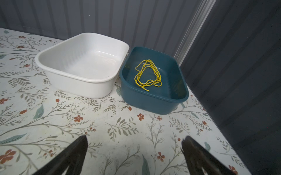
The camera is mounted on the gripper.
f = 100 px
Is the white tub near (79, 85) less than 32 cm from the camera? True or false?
True.
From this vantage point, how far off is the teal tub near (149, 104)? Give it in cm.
21.4 cm.
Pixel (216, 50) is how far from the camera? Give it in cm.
35.0 cm.
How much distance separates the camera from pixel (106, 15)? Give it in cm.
40.6 cm.
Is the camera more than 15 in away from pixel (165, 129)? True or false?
False.
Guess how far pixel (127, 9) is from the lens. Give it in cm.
39.9 cm.
